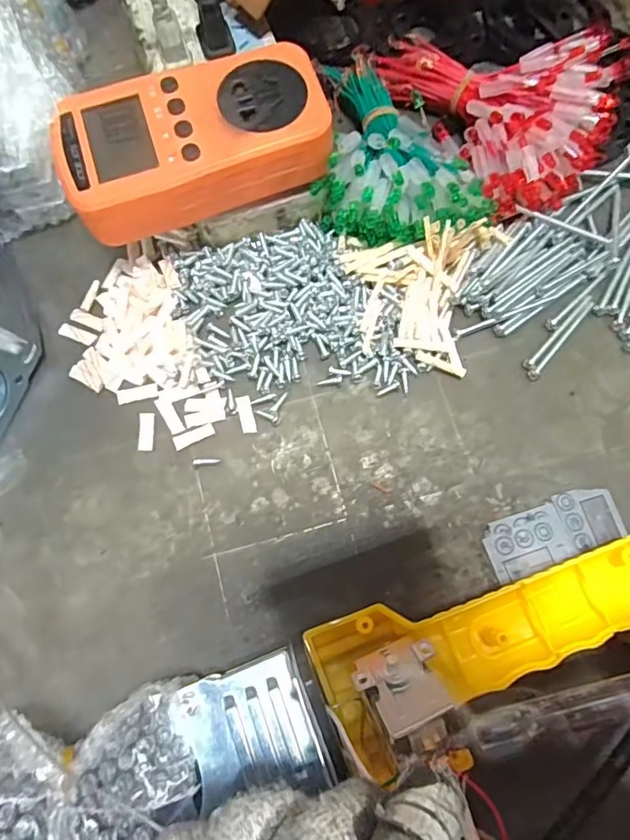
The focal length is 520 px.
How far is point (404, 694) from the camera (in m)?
0.20
